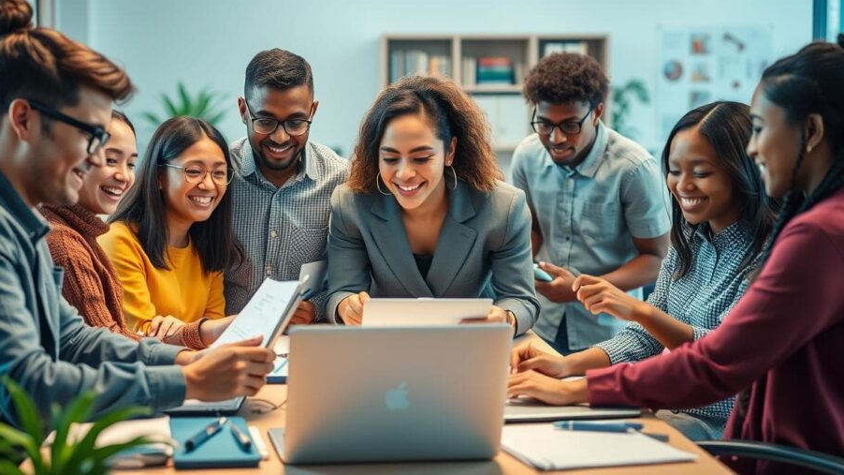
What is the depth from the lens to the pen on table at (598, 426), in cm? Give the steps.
Opposite edges: (553, 424), (642, 427)
Actual size parallel to the image plane ≈ 16.6 cm
Size in the image = √((642 − 553)² + (427 − 424)²) = 89 px
Focal length ≈ 1000 px
Depth = focal length × actual size / size in the image = 1000 × 16.6 / 89 = 186.5 cm
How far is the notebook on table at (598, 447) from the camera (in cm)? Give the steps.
Opposite edges: (508, 454), (694, 454)
Actual size parallel to the image plane ≈ 32.6 cm
Size in the image = 694 − 508 = 186 px
Depth = focal length × actual size / size in the image = 1000 × 32.6 / 186 = 175.3 cm
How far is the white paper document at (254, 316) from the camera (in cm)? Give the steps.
Opposite edges: (209, 347), (299, 283)
Actual size parallel to the image plane ≈ 22.5 cm
Size in the image = √((299 − 209)² + (347 − 283)²) = 110 px
Depth = focal length × actual size / size in the image = 1000 × 22.5 / 110 = 204.5 cm
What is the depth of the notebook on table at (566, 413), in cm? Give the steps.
Opposite edges: (504, 413), (645, 413)
Actual size parallel to the image plane ≈ 27.5 cm
Size in the image = 645 − 504 = 141 px
Depth = focal length × actual size / size in the image = 1000 × 27.5 / 141 = 195.0 cm
